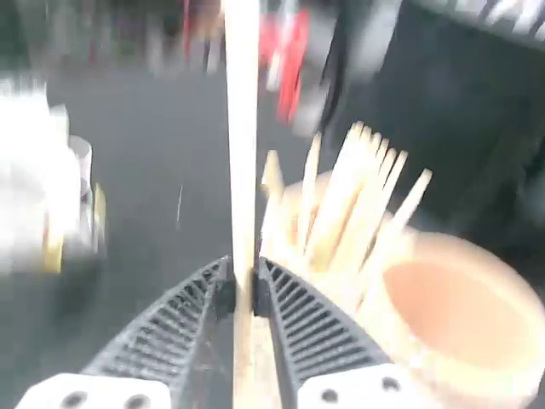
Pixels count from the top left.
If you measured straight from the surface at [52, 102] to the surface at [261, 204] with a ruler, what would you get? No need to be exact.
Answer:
32 cm
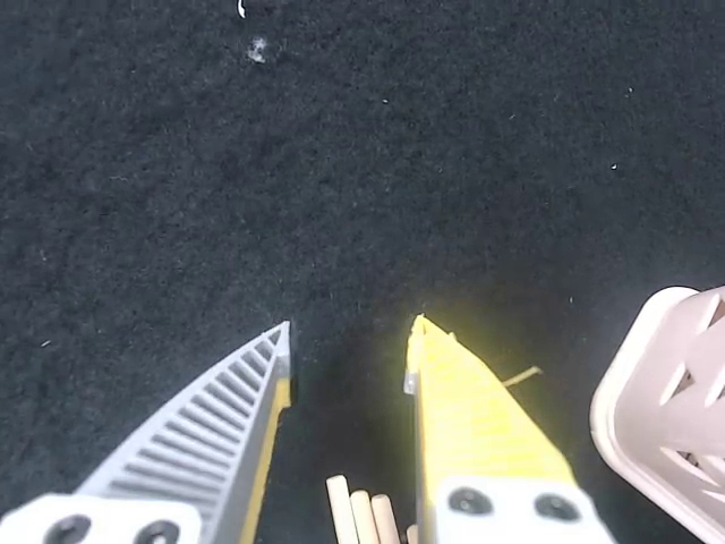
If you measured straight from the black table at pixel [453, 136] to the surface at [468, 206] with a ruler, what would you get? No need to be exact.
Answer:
3 cm
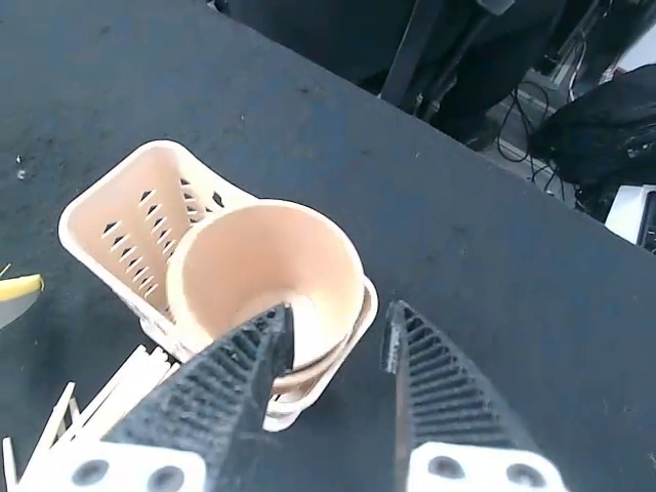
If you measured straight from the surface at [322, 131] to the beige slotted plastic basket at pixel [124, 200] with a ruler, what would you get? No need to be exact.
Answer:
25 cm
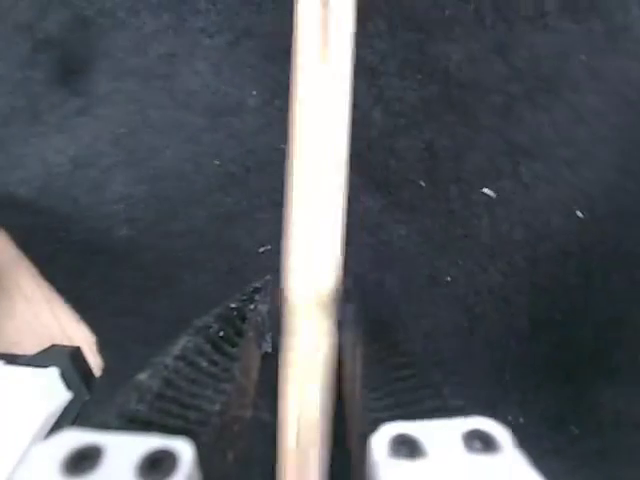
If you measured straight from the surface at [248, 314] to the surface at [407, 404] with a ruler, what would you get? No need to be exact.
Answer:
4 cm
